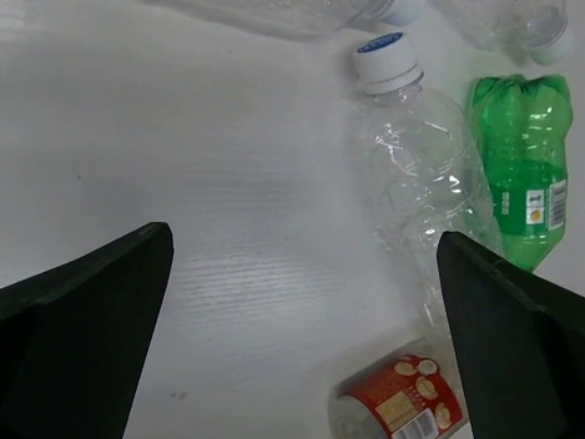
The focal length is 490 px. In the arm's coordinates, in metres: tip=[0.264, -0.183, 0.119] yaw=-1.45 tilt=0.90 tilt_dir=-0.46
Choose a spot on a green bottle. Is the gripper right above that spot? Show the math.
Green bottle: at (523, 116)
Where the gripper would land: (186, 186)
Error right in the picture ≈ 0.196 m
Error up in the picture ≈ 0.032 m
Picture right, in the arm's axes = (cos(yaw), sin(yaw)) = (cos(-1.45), sin(-1.45)) = (0.121, -0.993)
Picture up, in the arm's axes = (-sin(yaw), cos(yaw)) = (0.993, 0.121)
Move = error right × picture right + error up × picture up = 0.196 × (0.121, -0.993) + 0.032 × (0.993, 0.121) = (0.055, -0.191) m
Goal = tip + move = (0.264, -0.183) + (0.055, -0.191) = (0.319, -0.374) m
Distance to move = √(0.055² + (-0.191)²) = 0.199 m
Lined up (within 0.02 m)? 0.199 ≥ 0.02, so no
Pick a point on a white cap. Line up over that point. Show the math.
White cap: at (387, 62)
Where the gripper would land: (186, 186)
Error right in the picture ≈ 0.085 m
Error up in the picture ≈ 0.059 m
Picture right, in the arm's axes = (cos(yaw), sin(yaw)) = (cos(-1.45), sin(-1.45)) = (0.121, -0.993)
Picture up, in the arm's axes = (-sin(yaw), cos(yaw)) = (0.993, 0.121)
Move = error right × picture right + error up × picture up = 0.085 × (0.121, -0.993) + 0.059 × (0.993, 0.121) = (0.069, -0.077) m
Goal = tip + move = (0.264, -0.183) + (0.069, -0.077) = (0.333, -0.260) m
Distance to move = √(0.069² + (-0.077)²) = 0.103 m
Lined up before the move (within 0.02 m)? 0.103 ≥ 0.02, so no
